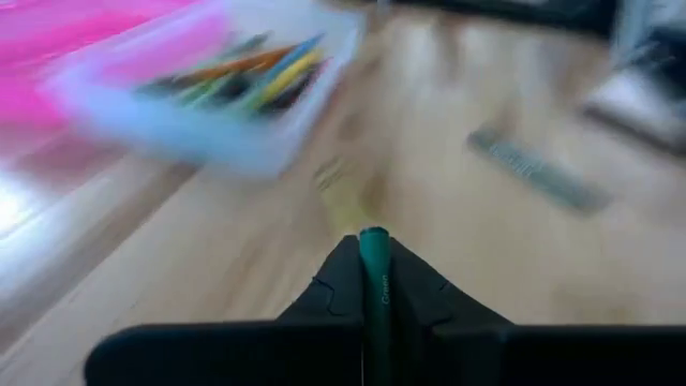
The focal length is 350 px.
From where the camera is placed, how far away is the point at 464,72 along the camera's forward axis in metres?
0.347

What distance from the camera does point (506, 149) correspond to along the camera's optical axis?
0.797ft

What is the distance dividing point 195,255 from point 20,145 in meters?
0.134

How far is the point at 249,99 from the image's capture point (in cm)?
23.3

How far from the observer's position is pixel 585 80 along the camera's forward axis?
36.9cm

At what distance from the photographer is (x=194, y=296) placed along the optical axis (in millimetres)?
134

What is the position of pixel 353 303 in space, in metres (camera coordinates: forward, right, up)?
(0.066, 0.001, -0.021)

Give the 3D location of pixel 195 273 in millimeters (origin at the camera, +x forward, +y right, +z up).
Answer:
(142, -62, -32)

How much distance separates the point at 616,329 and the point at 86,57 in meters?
0.252

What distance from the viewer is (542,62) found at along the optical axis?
0.397 m

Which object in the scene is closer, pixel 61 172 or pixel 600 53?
pixel 61 172

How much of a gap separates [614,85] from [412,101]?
25.2 centimetres

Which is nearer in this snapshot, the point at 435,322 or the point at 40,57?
the point at 435,322

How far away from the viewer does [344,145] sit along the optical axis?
22.5 cm

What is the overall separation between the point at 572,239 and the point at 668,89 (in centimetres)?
30.5

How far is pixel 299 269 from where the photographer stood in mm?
149

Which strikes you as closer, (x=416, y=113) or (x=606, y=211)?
(x=606, y=211)
